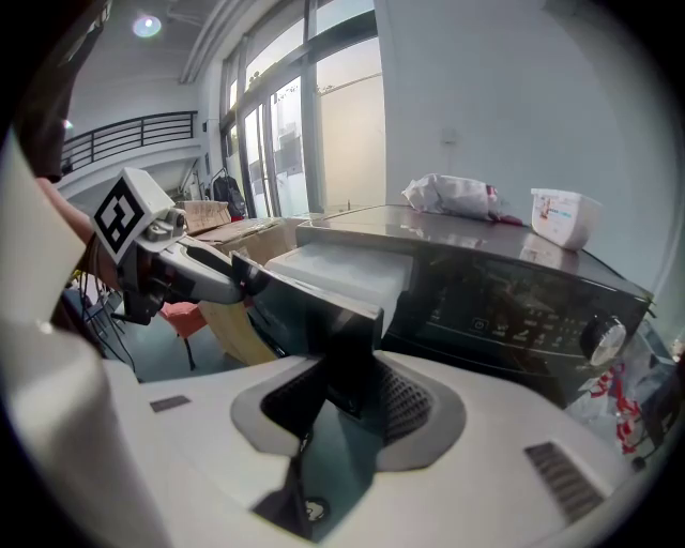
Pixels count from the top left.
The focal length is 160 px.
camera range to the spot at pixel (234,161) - 2318mm
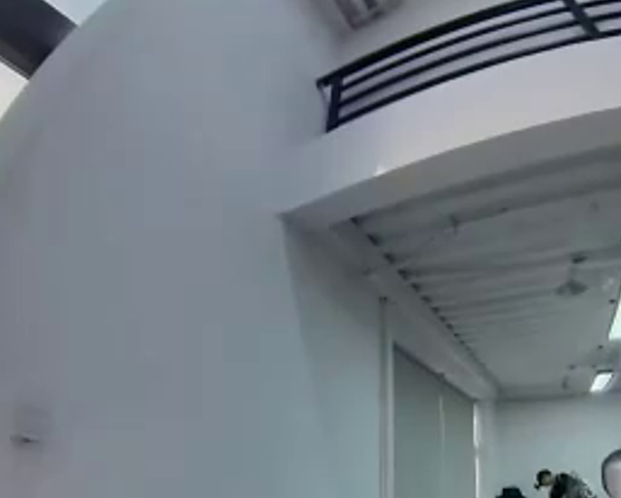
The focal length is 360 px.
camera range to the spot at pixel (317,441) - 1584mm
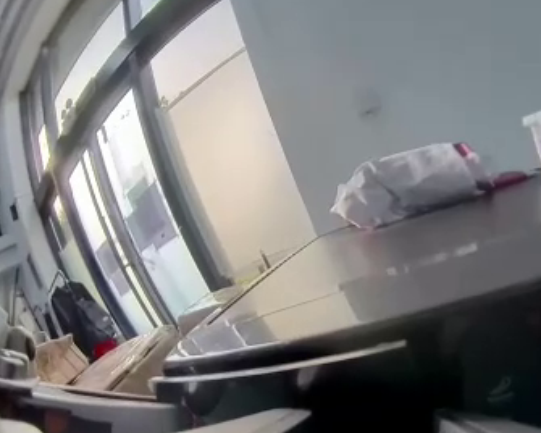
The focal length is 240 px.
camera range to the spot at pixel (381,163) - 368mm
